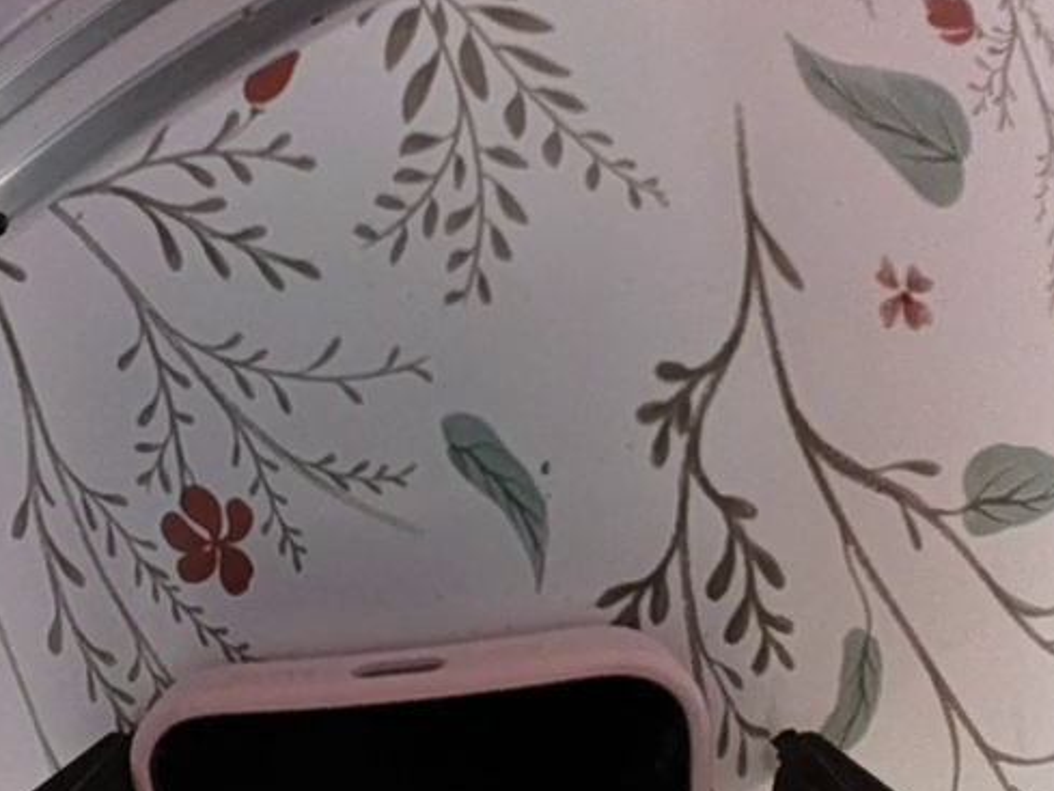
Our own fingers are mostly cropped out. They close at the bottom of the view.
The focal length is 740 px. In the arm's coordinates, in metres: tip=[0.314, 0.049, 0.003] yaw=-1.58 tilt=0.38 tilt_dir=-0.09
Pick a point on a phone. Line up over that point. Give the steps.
Phone: pixel (511, 787)
Going straight down, the gripper lands at: (462, 784)
Gap right in the picture ≈ 0.006 m
Gap up in the picture ≈ 0.006 m
Picture right, in the arm's axes = (cos(yaw), sin(yaw)) = (cos(-1.58), sin(-1.58)) = (-0.009, -1.000)
Picture up, in the arm's axes = (-sin(yaw), cos(yaw)) = (1.000, -0.009)
Move = gap right · picture right + gap up · picture up = 0.006 · (-0.009, -1.000) + 0.006 · (1.000, -0.009) = (0.006, -0.006) m
New position = tip + move = (0.314, 0.049) + (0.006, -0.006) = (0.320, 0.043) m
Length of the move = √(0.006² + (-0.006)²) = 0.008 m
Lined up already (within 0.02 m)? 0.008 < 0.02, so yes
